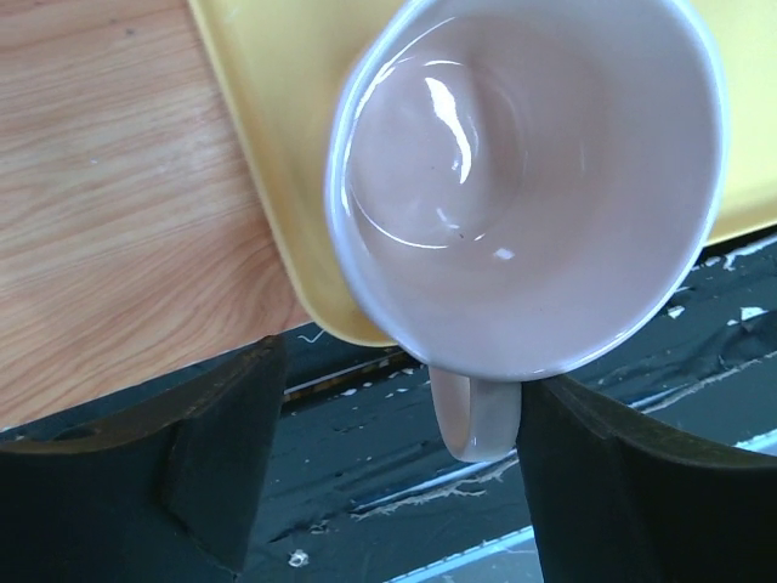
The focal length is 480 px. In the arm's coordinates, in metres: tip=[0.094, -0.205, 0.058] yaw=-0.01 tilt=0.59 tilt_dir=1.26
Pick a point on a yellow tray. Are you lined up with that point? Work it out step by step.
Yellow tray: pixel (282, 54)
Spot straight below the gripper: (373, 304)
Gap right in the image ≈ -0.031 m
Gap up in the image ≈ 0.091 m
Image right, in the arm's axes = (cos(yaw), sin(yaw)) = (cos(-0.01), sin(-0.01)) = (1.000, -0.010)
Image up, in the arm's axes = (-sin(yaw), cos(yaw)) = (0.010, 1.000)
Move = gap right · image right + gap up · image up = -0.031 · (1.000, -0.010) + 0.091 · (0.010, 1.000) = (-0.030, 0.091) m
New position = tip + move = (0.094, -0.205) + (-0.030, 0.091) = (0.064, -0.114) m
Distance to move = √((-0.030)² + 0.091²) = 0.096 m
Lined up (within 0.02 m)? 0.096 ≥ 0.02, so no
